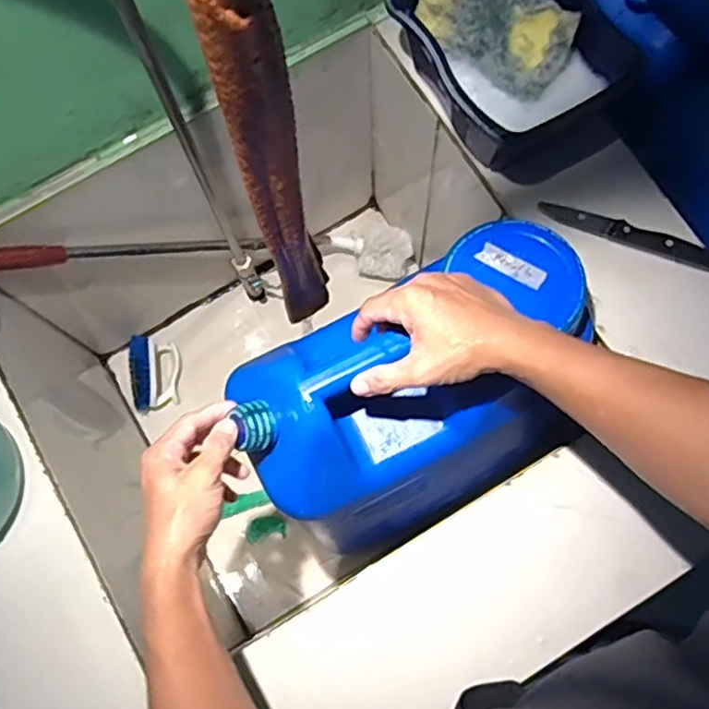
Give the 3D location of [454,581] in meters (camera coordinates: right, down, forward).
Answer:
(0.086, 0.195, 0.540)

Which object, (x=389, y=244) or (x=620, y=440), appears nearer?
(x=620, y=440)

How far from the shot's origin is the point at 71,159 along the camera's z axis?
644mm

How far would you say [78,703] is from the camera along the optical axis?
515mm

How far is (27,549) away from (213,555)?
37.3cm

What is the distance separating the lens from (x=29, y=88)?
58.0 centimetres

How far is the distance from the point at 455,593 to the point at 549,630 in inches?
3.22

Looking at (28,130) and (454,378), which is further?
(28,130)

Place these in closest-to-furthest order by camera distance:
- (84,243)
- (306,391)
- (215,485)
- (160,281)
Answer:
(215,485), (306,391), (84,243), (160,281)

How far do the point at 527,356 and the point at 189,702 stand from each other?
1.019ft

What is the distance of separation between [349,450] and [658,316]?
315 millimetres

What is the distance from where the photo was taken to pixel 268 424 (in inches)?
20.31

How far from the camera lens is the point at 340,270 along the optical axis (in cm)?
101.3

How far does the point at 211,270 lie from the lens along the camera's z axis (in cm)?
94.0

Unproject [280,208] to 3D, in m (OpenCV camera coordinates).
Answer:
(-0.050, -0.098, 0.444)

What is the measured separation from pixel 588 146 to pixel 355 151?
41.2 centimetres

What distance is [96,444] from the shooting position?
0.951 m

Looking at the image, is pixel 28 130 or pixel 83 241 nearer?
pixel 28 130

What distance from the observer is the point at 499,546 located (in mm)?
544

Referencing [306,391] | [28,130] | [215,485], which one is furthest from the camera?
[28,130]

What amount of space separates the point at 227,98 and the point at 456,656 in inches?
17.59

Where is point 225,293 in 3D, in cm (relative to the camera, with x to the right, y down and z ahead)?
(-19.9, -9.3, 101.1)

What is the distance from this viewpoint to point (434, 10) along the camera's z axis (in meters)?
0.621
